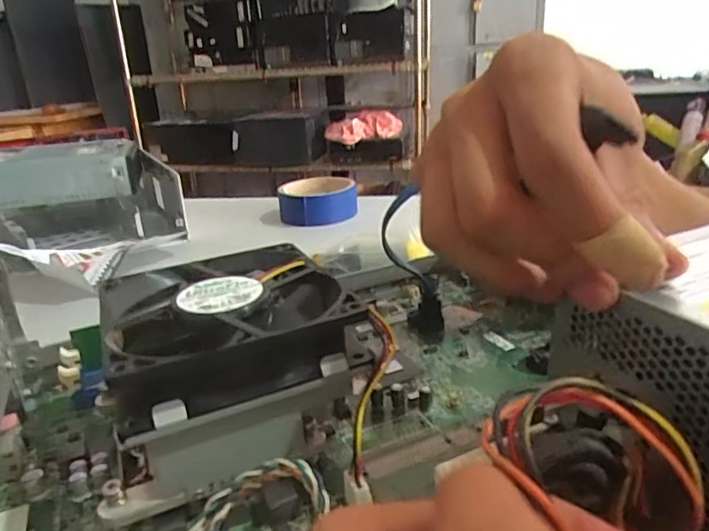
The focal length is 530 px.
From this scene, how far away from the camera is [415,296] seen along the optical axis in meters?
0.365

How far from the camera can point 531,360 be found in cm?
27.4

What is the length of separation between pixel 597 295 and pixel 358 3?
7.836 feet

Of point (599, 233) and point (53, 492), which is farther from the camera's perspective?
point (53, 492)

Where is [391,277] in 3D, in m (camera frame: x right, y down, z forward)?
(0.025, 0.008, 0.368)

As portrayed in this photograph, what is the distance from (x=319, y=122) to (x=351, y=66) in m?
0.274

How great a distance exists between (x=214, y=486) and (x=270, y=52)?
2.369m

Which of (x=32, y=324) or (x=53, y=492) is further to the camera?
(x=32, y=324)

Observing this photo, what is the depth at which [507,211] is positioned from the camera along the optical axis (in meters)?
0.161

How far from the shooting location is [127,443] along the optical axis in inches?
6.60

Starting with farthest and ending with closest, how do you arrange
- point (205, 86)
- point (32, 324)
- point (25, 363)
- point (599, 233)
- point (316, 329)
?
point (205, 86)
point (32, 324)
point (25, 363)
point (316, 329)
point (599, 233)

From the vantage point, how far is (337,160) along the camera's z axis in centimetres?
230.8

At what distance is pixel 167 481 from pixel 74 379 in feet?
0.359

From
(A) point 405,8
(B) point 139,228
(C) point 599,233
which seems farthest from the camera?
(A) point 405,8

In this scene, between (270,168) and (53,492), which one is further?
(270,168)

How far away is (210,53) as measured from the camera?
2352 mm

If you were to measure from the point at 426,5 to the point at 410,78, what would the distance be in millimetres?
502

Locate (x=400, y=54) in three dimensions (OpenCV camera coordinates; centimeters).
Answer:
(20.2, -92.8, 234.3)

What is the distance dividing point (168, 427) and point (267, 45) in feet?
7.873

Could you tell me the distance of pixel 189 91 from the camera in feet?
8.666

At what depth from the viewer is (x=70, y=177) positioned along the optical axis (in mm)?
545

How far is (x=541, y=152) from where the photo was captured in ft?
0.508

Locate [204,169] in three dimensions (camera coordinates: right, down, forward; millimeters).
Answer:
(-703, -452, 2470)
